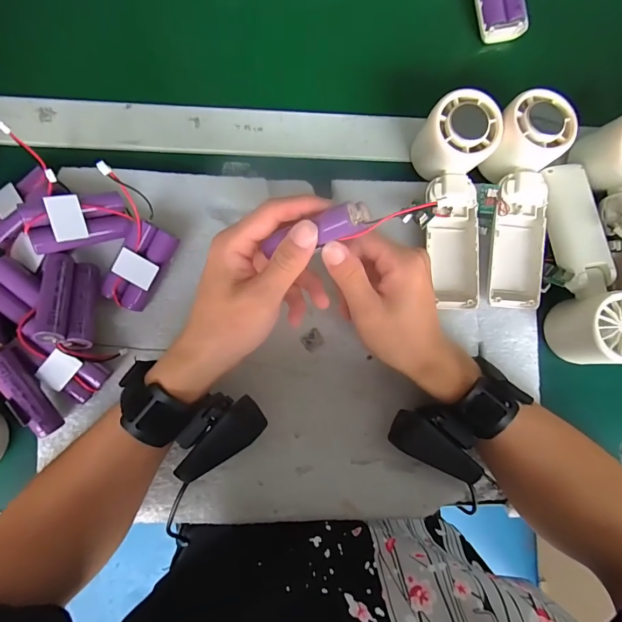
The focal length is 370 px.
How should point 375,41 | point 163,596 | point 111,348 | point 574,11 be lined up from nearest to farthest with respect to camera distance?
point 163,596, point 111,348, point 375,41, point 574,11

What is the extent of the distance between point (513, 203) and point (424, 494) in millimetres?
250

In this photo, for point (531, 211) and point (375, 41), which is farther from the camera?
point (375, 41)

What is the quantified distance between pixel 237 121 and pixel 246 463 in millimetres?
289

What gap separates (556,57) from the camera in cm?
54.2

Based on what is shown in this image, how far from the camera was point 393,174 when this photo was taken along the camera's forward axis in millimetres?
332

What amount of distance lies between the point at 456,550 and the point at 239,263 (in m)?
0.319

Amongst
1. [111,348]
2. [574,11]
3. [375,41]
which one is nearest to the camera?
[111,348]

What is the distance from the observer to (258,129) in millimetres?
328

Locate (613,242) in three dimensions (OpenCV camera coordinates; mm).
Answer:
(245, -55, 302)

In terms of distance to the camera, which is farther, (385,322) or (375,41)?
(375,41)

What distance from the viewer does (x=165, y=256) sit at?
0.943ft

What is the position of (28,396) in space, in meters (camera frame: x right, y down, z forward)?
(-0.196, 0.059, 0.259)

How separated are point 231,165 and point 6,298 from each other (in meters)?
0.200

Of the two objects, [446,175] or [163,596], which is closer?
[163,596]

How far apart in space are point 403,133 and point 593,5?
416mm

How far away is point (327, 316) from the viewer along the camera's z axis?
0.315m

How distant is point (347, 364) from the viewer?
12.30 inches

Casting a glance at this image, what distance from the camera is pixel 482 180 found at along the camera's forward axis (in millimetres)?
331

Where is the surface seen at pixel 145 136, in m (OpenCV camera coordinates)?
(-0.142, -0.150, 0.321)

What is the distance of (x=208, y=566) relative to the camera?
0.276 meters

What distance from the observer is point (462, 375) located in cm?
26.2

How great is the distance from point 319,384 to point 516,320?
0.175m
